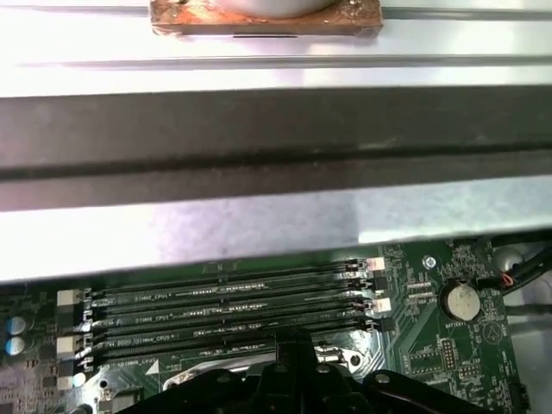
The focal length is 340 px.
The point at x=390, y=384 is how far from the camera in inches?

About 3.7 inches.

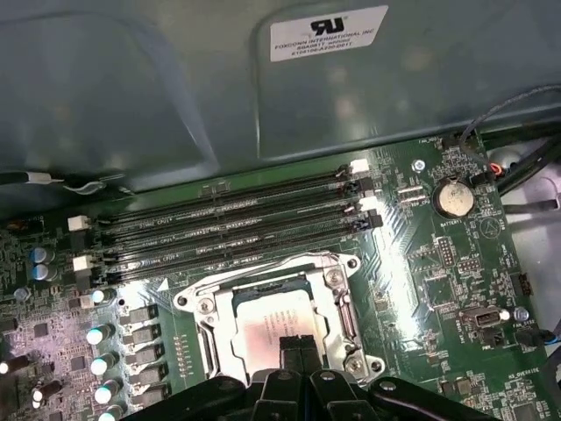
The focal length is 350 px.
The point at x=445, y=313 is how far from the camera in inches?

About 7.6 inches.

